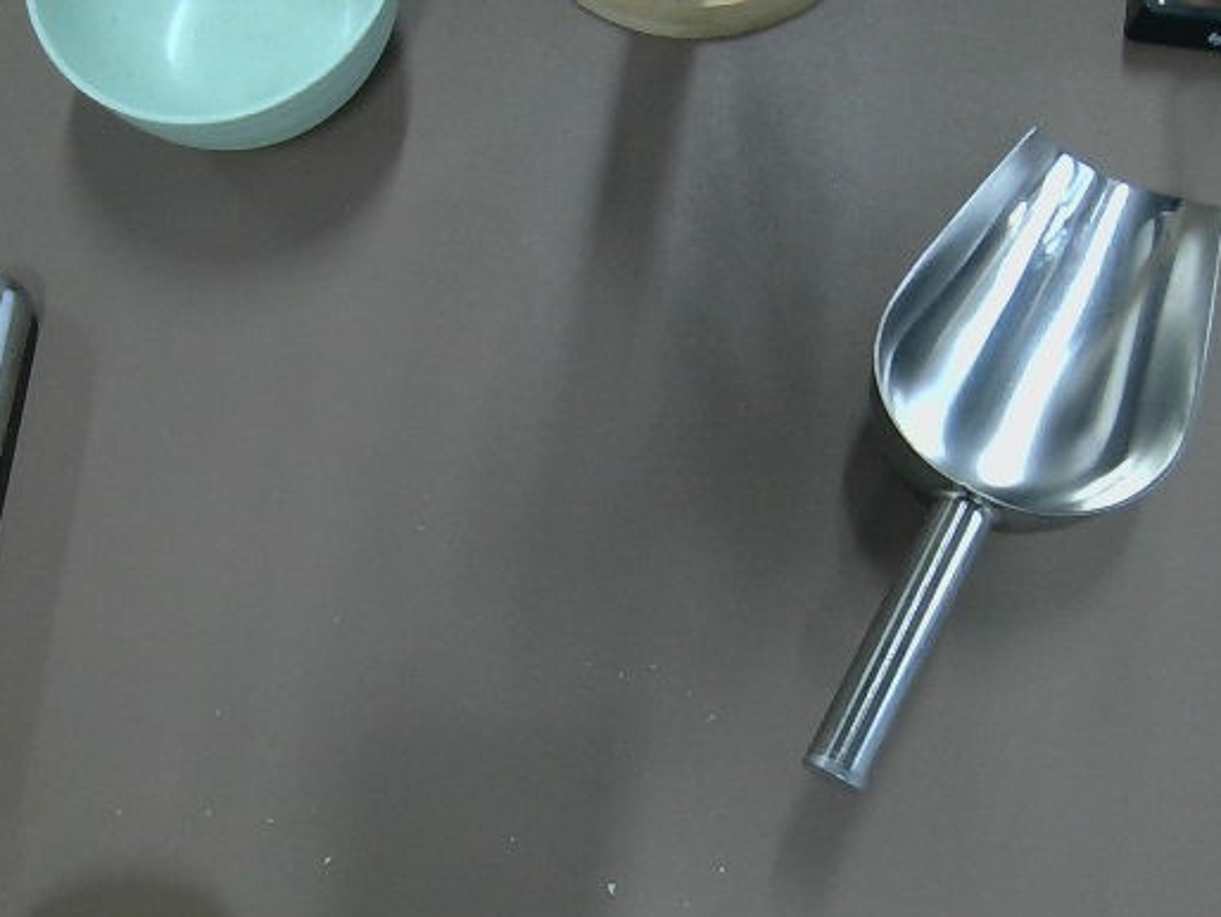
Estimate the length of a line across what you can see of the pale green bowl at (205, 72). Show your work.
Actual size ≈ 10.3 cm
Edge pixels: (62, 74), (367, 74)
Apparent size = 367 - 62 = 305 px
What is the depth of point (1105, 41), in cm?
39.4
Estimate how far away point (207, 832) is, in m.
0.383
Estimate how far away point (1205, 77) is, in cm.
38.8
